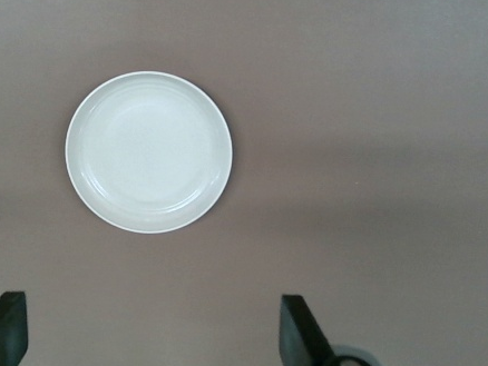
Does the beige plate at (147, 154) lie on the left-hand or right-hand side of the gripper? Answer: left
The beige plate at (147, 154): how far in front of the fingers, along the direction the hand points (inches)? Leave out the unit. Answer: 14.8
